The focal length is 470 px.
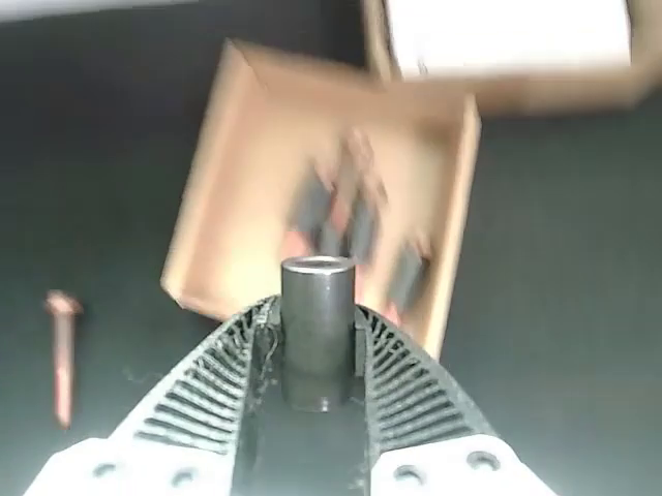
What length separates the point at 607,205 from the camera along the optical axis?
32.0 cm

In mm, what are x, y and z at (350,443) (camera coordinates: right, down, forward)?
(14, 123, 286)

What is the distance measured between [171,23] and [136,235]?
0.565 ft

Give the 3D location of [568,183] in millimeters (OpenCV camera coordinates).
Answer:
(166, -40, 325)

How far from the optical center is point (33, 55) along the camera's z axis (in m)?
0.363

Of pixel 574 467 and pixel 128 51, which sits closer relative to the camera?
pixel 574 467

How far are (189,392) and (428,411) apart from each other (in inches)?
1.85

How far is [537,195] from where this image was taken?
32.4 centimetres

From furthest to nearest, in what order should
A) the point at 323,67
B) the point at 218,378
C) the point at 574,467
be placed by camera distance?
the point at 323,67 > the point at 574,467 > the point at 218,378

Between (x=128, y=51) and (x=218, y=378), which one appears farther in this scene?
(x=128, y=51)

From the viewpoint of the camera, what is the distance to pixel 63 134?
0.344 metres

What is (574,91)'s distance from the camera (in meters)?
0.311

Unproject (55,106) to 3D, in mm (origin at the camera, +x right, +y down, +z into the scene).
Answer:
(-201, -100, 350)

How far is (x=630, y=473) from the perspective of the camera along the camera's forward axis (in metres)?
0.276

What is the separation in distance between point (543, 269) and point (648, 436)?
115mm

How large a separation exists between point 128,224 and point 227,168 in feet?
0.263

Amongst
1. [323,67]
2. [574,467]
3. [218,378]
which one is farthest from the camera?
[323,67]

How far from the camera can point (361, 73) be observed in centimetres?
35.3

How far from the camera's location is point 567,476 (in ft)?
0.908

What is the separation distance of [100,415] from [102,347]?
0.136 feet

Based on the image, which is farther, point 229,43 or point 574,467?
point 229,43

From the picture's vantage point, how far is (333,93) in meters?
0.327

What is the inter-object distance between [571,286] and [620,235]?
50 millimetres
